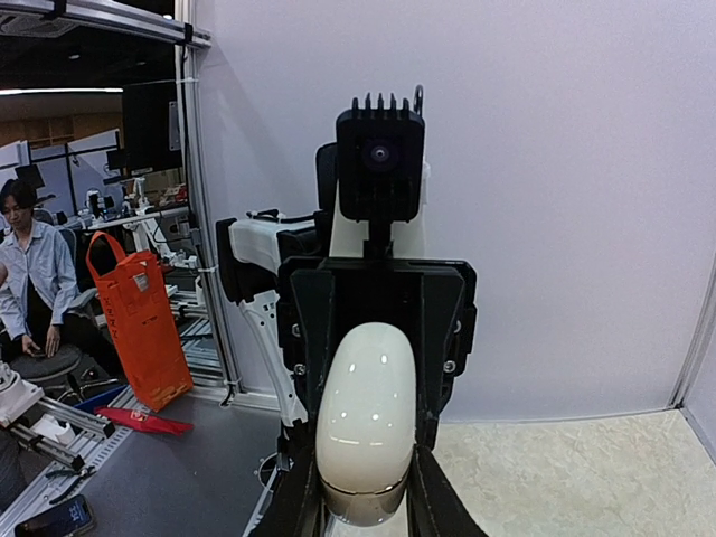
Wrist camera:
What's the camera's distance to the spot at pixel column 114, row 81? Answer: Approximately 3.774m.
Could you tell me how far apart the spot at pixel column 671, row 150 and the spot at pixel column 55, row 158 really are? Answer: Approximately 4.777m.
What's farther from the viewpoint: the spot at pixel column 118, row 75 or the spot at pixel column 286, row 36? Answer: The spot at pixel column 118, row 75.
